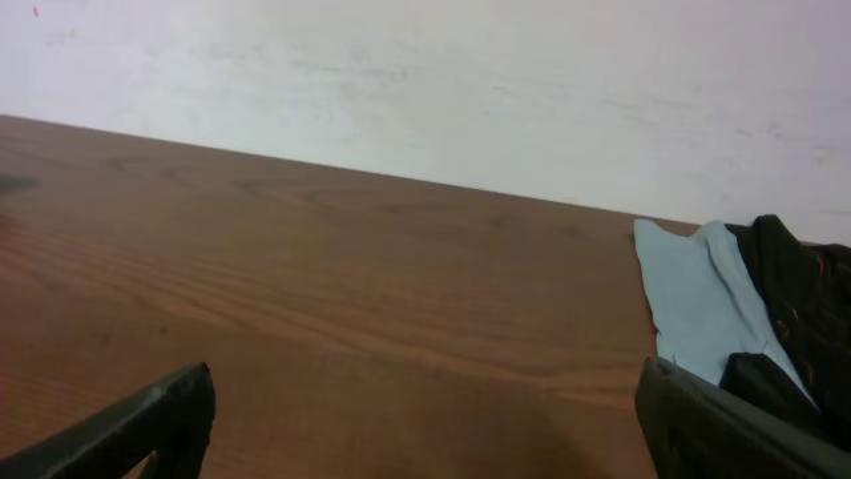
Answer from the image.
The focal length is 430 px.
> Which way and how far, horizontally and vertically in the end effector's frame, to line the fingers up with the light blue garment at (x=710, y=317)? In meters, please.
Move 0.270 m to the right and 0.164 m down.
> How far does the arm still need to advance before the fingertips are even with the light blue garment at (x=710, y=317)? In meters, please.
I'd say 0.265 m.
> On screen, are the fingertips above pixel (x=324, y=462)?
Yes.
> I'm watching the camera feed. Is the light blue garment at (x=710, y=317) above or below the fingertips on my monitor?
The light blue garment at (x=710, y=317) appears above the fingertips in the picture.
